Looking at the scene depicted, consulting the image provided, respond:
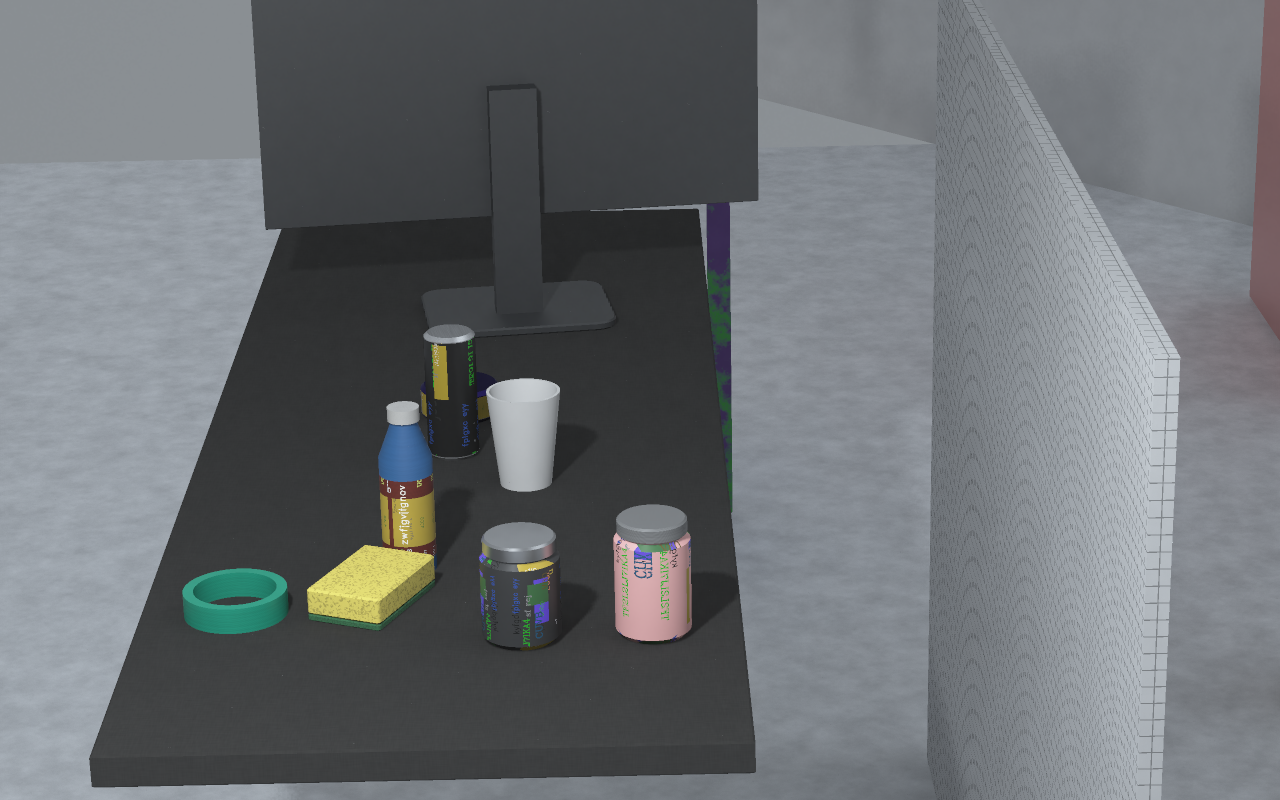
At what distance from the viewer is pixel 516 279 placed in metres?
3.523

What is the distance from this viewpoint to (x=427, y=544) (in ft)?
9.222

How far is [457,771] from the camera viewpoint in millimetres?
2478

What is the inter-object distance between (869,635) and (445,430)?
1.710 meters

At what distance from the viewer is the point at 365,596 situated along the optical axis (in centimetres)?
269.4

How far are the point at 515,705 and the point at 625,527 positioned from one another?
0.194 metres

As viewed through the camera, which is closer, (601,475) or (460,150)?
(601,475)

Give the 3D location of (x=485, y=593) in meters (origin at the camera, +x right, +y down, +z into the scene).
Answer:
(-0.136, 0.171, 2.645)

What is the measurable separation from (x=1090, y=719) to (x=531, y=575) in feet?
1.750

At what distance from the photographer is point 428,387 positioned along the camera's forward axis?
3086 millimetres

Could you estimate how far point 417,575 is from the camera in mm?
2755

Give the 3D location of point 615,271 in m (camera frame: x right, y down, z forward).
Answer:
(-0.030, -0.160, 3.722)

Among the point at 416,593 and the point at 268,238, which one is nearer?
the point at 416,593

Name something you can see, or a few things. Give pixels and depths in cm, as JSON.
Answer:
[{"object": "monitor", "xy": [504, 125], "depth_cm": 346.0}]

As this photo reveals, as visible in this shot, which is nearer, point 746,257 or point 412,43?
point 412,43

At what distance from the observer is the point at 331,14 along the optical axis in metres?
3.415

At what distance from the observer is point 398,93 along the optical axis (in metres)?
3.456

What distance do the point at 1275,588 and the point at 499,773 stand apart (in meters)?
2.597
